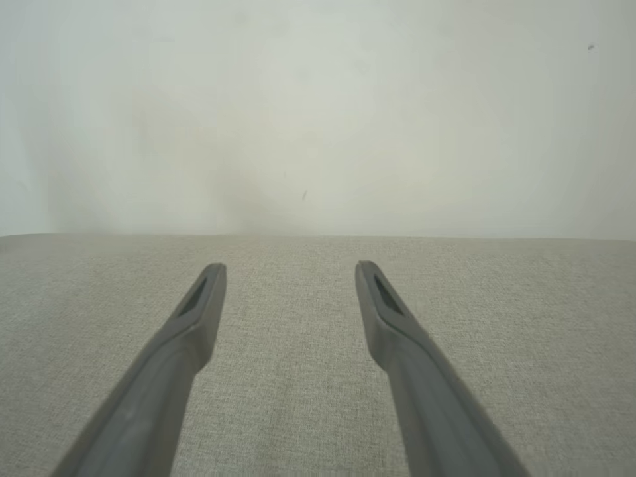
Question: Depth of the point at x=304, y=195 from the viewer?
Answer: 54.6cm

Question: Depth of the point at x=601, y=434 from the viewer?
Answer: 16.6cm

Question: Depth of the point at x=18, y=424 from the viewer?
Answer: 18.2cm

